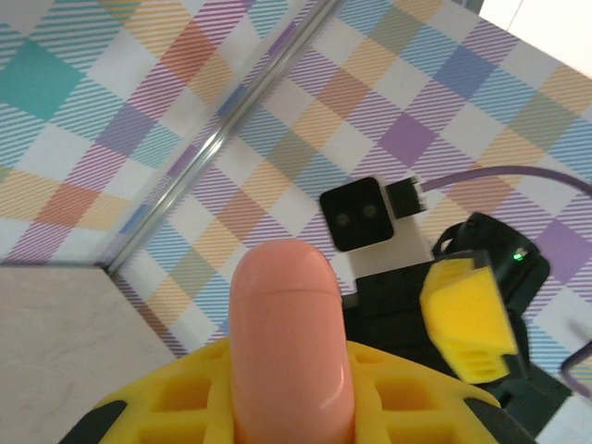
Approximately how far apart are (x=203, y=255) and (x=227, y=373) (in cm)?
79.2

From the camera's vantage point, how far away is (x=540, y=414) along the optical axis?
0.259 meters

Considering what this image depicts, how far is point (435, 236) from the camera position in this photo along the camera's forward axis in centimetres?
71.5

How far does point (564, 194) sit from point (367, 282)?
65.1cm

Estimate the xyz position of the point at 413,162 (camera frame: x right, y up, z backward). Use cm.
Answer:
(25.3, 12.6, -75.2)

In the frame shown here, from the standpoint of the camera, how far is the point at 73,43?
485 millimetres

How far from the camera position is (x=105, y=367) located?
0.579 meters

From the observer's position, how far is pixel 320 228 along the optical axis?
0.782 metres

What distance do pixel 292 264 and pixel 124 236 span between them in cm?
87.8

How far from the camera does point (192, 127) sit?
0.786m

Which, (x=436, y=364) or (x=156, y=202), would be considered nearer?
(x=436, y=364)

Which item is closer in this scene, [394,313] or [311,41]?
[394,313]

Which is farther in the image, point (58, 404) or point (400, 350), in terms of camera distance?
point (58, 404)

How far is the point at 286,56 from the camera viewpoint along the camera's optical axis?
0.823 metres

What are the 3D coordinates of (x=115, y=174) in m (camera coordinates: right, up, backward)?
(-0.341, 0.095, -0.701)

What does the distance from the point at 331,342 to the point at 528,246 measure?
0.809 ft

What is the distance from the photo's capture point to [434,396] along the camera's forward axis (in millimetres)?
62

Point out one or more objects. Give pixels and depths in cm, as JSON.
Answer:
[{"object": "pink case", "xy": [288, 342], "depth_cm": 6.0}]
